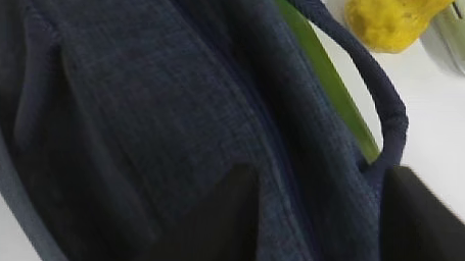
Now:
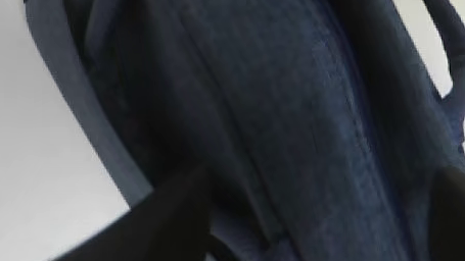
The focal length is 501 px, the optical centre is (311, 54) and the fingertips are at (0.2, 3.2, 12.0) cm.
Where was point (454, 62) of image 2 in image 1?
[386, 126]
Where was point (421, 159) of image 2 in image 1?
[349, 232]
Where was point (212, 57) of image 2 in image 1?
[133, 150]
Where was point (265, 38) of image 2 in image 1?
[188, 125]
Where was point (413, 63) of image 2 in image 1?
[336, 136]
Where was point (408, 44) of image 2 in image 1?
[330, 118]
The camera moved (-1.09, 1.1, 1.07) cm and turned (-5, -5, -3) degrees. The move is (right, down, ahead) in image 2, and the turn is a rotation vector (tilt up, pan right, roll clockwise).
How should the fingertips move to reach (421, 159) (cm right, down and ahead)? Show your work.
Match in image 1: (349, 232)
Lens distortion: small
With the camera's turn undone = (349, 232) rotated by (5, 5, 3) degrees = (384, 188)
Parallax in x = 384 - 421 = -37 px
Pixels from centre = 384 - 311 = 73 px
Depth = (focal length * move right - pixels from centre * move ahead) / parallax = (501 * (-1.09) - 73 * 1.07) / (-37) = (-546.09 - 78.11) / (-37) = -624.2 / (-37) = 16.9 cm
Right of the camera = (x - centre x) * depth / focal length = (421 - 311) * 16.9 / 501 = 3.7 cm
Down from the camera = (y - centre y) * depth / focal length = (159 - 54) * 16.9 / 501 = 3.5 cm
From the fingertips = (right, down, depth) - fingertips = (3.7, 3.5, 16.9) - (0.2, 3.2, 12.0) = (3.5, 0.3, 4.9) cm
Between the fingers? no
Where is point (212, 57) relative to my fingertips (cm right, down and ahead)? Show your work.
Match in image 1: (133, 150)
Lens distortion: small
With the camera's turn undone = (133, 150) rotated by (5, 5, 3) degrees = (179, 95)
Parallax in y = 95 - 57 = 38 px
Pixels from centre = 95 - 54 = 41 px
Depth = (focal length * move down - pixels from centre * move ahead) / parallax = (501 * 1.1 - 41 * 1.07) / 38 = (551.1 - 43.87) / 38 = 507.23 / 38 = 13.3 cm
Right of the camera = (x - centre x) * depth / focal length = (212 - 311) * 13.3 / 501 = -2.6 cm
Down from the camera = (y - centre y) * depth / focal length = (57 - 54) * 13.3 / 501 = 0.1 cm
From the fingertips = (right, down, depth) - fingertips = (-2.6, 0.1, 13.3) - (0.2, 3.2, 12.0) = (-2.8, -3.1, 1.3) cm
Between the fingers? no
